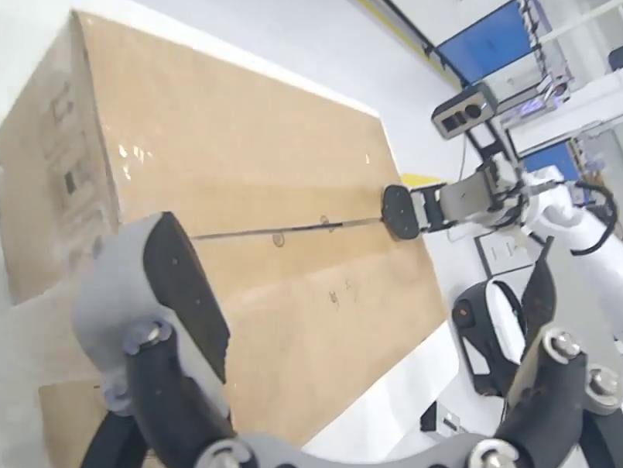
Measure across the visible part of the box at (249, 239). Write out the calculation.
Physical span ≈ 34.4 cm
Edge pixels: (14, 104), (423, 340)
Span in pixels = √((423 − 14)² + (340 − 104)²) = 472 px
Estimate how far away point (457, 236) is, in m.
2.884
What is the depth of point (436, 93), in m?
3.978
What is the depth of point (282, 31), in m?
1.849
